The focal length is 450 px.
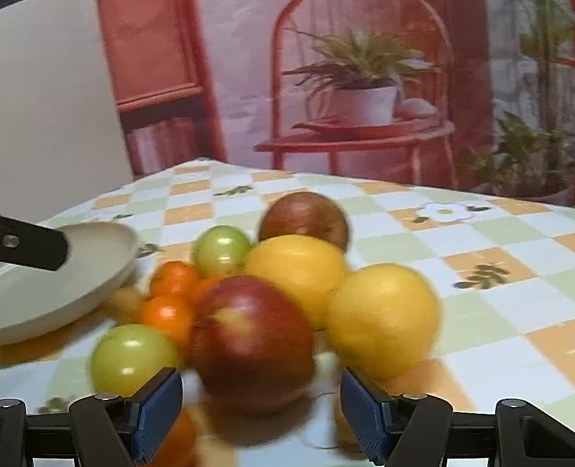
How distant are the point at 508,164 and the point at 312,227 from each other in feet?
3.115

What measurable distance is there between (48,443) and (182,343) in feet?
0.542

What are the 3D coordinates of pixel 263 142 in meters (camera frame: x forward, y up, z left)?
(0.976, 0.200, 0.051)

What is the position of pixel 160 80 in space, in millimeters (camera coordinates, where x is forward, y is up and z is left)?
(890, 327, 264)

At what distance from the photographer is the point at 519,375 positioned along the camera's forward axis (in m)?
0.209

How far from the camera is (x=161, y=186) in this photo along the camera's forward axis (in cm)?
63.5

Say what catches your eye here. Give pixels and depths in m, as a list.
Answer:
- lemon [382, 319]: 0.202 m

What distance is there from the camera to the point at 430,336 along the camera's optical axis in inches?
8.09

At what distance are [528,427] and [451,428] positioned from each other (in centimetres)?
1.7

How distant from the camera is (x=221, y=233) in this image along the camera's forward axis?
31.7 cm

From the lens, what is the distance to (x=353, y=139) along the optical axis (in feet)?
3.265

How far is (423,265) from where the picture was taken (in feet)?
1.098

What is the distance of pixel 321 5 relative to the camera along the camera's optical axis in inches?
34.41

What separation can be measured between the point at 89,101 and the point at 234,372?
1.233 metres

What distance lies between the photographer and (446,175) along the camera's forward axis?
3.449 feet

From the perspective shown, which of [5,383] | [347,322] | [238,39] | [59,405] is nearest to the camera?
[347,322]

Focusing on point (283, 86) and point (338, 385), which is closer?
point (338, 385)

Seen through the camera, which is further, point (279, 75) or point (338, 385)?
point (279, 75)
